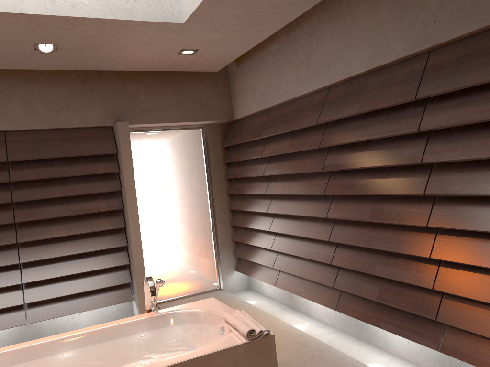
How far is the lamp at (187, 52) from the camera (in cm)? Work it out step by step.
Edges: (178, 51), (196, 52)
Real span ≈ 16.0 cm
Span in the image = √((196 − 178)² + (52 − 51)²) = 18 px
Focal length ≈ 420 px
Distance = focal length × real span ÷ span in the image = 420 × 16.0 ÷ 18 = 373.3 cm
